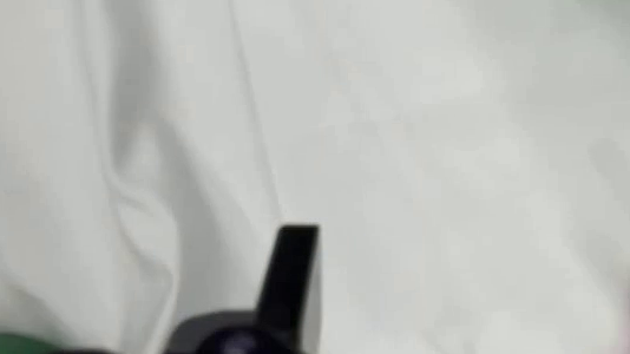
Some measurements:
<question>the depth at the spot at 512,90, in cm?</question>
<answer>About 41.6 centimeters.</answer>
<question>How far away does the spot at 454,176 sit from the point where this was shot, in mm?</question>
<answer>About 430 millimeters.</answer>
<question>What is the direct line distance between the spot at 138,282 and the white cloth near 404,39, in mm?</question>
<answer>About 187 millimeters.</answer>
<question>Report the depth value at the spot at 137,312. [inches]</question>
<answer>About 18.4 inches.</answer>
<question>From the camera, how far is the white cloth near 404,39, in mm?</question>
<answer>About 420 millimeters.</answer>
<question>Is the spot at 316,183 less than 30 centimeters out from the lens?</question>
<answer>No.</answer>
